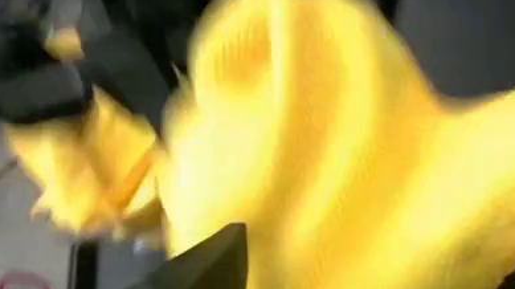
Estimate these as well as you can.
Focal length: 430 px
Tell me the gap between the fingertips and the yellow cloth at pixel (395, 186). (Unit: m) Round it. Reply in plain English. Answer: 0.02 meters from the fingertips.
